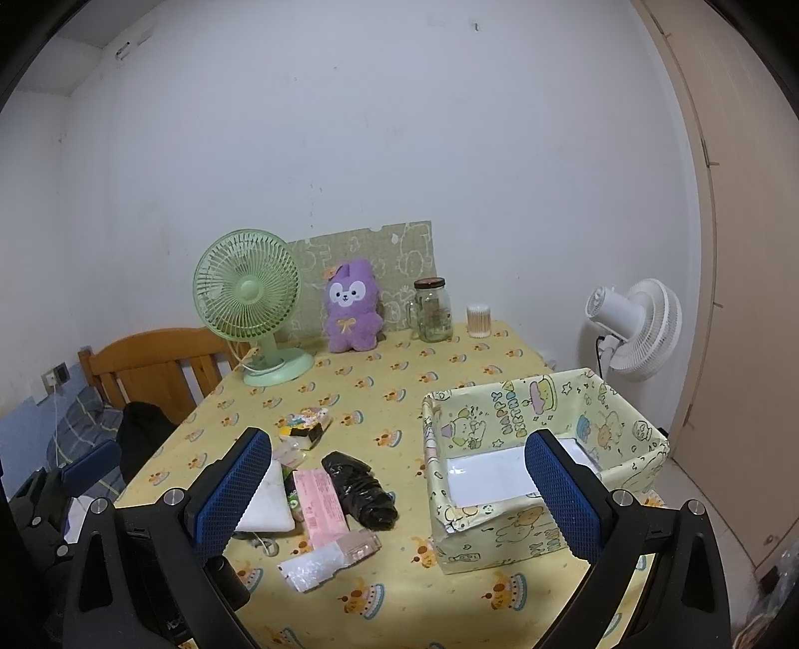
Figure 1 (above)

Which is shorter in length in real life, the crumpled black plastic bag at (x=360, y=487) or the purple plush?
The crumpled black plastic bag.
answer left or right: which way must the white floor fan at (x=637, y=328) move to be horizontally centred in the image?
Left.
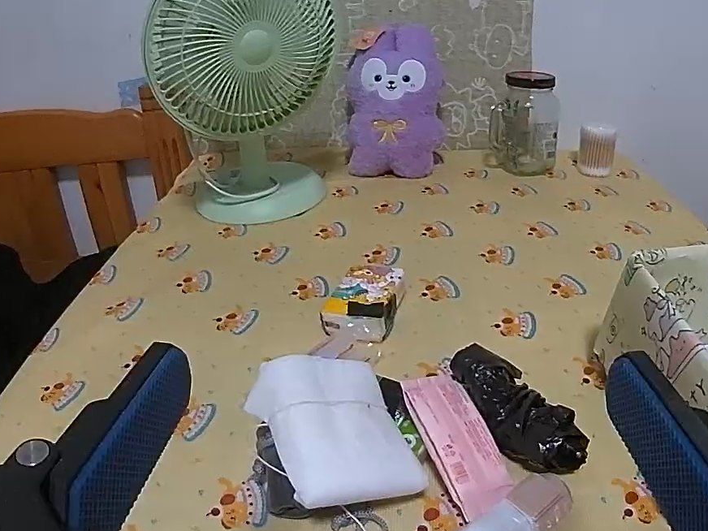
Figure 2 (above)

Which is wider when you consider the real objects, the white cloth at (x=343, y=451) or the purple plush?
The purple plush.
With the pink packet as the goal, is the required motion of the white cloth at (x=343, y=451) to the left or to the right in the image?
Right.
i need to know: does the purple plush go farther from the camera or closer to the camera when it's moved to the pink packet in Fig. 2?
Closer.
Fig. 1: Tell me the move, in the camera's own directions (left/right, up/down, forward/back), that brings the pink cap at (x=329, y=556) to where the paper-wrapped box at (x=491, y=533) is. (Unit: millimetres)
122 millimeters to the right, 58 millimeters up, 46 millimeters back.
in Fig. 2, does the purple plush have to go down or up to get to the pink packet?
Down.
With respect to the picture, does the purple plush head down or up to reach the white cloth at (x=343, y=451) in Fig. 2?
Down.
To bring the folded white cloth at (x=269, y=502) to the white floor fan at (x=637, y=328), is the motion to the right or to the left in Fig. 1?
Right.
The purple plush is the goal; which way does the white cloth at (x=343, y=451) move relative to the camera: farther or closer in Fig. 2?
Farther.
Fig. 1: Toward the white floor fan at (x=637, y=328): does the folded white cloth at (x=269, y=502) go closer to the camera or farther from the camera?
Farther.
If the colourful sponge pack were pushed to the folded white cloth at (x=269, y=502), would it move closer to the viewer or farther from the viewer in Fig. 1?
Closer.
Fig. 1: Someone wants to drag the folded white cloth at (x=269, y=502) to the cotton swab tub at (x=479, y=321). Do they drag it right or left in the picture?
Right.
